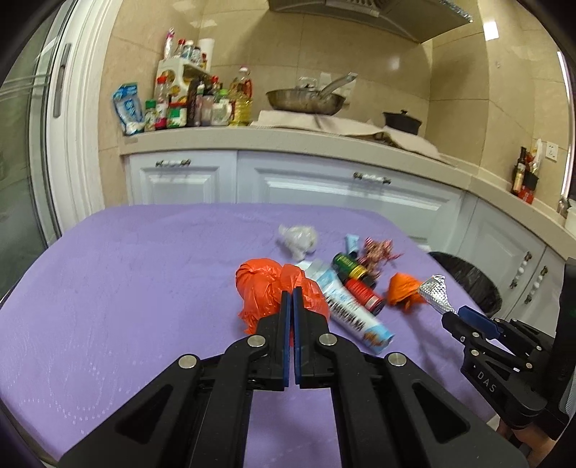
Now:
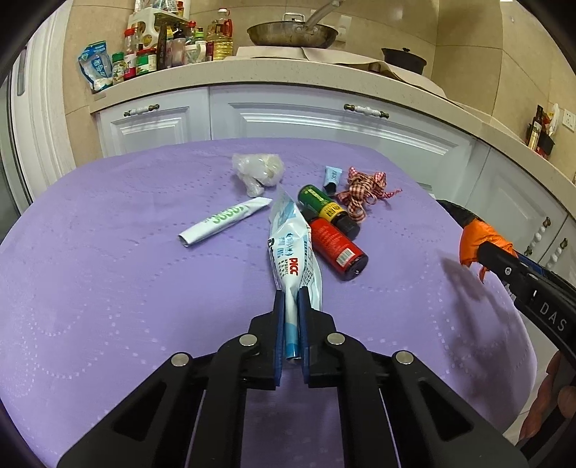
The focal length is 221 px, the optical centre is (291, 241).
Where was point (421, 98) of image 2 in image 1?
[418, 163]
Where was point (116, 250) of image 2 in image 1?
[195, 296]
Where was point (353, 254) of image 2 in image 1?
[375, 300]
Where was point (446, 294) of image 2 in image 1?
[437, 322]
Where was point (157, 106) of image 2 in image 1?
[189, 162]
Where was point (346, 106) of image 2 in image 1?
[355, 175]
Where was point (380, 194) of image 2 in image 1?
[388, 257]
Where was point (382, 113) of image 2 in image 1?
[385, 180]
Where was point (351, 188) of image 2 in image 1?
[369, 254]
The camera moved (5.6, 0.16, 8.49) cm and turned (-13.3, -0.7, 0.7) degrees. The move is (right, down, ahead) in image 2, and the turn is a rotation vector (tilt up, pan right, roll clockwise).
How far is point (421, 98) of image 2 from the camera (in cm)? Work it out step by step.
Same point in image 1: (418, 163)
Lens distortion: too large to triangulate
Estimated depth ~ 40.5 cm
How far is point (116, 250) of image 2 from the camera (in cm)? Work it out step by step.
Same point in image 1: (195, 296)
Lens distortion: too large to triangulate
Estimated depth ~ 15.8 cm
